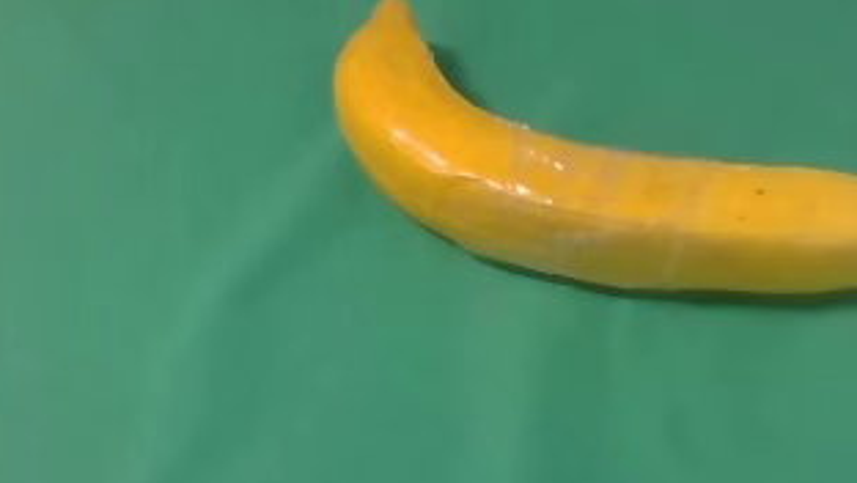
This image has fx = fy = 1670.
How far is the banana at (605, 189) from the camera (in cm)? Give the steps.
True size ~ 15.6 cm
Edge pixels: (335, 83), (854, 287)
Size in the image = sqrt((854 - 335)**2 + (287 - 83)**2) = 558 px
Distance from the camera = focal length * true size / size in the image = 1670 * 15.6 / 558 = 46.7 cm
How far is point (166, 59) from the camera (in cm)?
53.2
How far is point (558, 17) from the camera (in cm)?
53.9
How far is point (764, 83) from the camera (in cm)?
51.6
